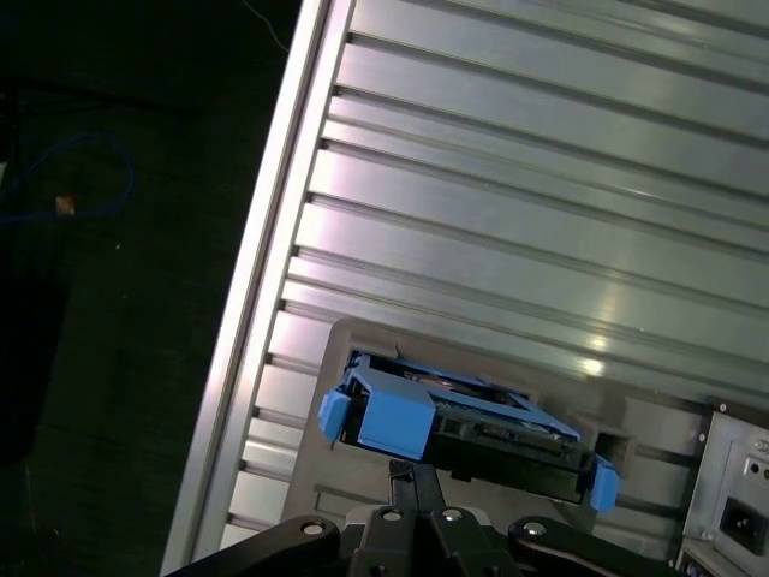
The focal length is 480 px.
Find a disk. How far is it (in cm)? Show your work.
Pixel: (463, 424)
Edge pixels: (328, 390), (614, 469)
Apparent size = sqrt((614 - 328)**2 + (469 - 390)**2) = 297 px
Real size ~ 11.4 cm
Distance = focal length * real size / apparent size = 480 * 11.4 / 297 = 18.4 cm
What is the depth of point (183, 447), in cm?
115.1
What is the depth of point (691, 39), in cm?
34.2
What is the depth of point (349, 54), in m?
0.341
